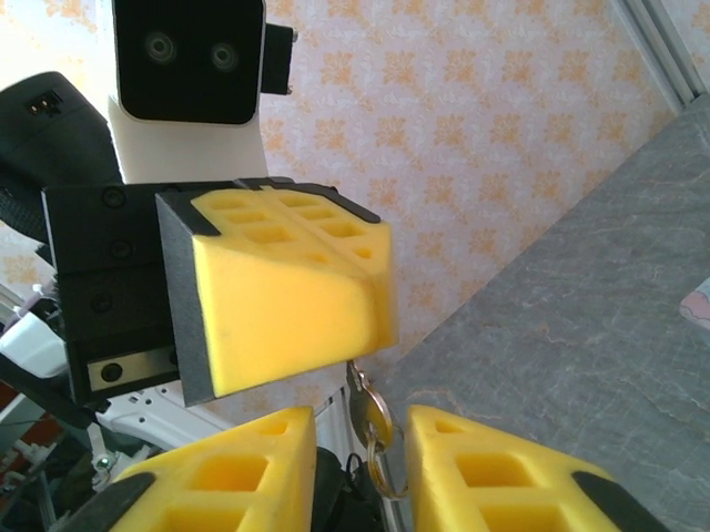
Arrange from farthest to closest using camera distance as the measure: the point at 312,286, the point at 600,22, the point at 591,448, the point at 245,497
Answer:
1. the point at 600,22
2. the point at 591,448
3. the point at 312,286
4. the point at 245,497

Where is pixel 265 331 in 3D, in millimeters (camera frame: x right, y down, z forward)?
(-18, 14, 85)

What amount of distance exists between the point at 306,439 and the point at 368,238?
47 mm

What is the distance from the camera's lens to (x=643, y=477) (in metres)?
0.35

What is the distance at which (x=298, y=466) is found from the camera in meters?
0.07

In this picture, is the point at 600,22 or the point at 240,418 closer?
the point at 600,22

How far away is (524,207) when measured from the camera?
0.75 metres

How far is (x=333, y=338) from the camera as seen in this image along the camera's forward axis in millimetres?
83

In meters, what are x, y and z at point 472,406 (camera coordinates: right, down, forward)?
(0.141, 0.181, 0.544)

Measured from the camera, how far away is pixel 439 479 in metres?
0.06

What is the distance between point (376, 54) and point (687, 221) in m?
0.47

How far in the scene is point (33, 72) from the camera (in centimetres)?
60.1

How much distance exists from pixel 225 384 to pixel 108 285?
6.2 cm

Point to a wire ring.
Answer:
(374, 467)

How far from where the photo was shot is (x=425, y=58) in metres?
0.65

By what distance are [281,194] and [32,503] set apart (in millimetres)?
4149

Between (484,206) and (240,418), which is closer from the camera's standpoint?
(484,206)

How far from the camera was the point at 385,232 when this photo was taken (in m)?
0.11
